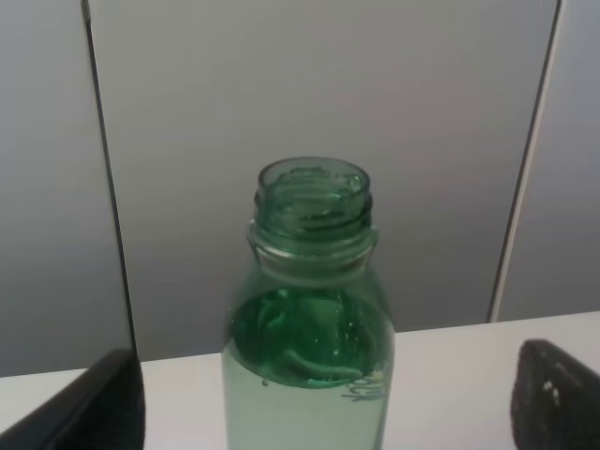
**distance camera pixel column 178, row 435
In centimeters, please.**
34.9 centimeters

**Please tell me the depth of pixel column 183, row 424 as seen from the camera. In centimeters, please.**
35.7 centimeters

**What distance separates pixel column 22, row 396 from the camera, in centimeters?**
36.9 centimeters

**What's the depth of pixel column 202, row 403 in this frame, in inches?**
14.7 inches

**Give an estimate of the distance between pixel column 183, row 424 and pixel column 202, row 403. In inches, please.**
0.8 inches

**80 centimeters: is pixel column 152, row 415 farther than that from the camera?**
No

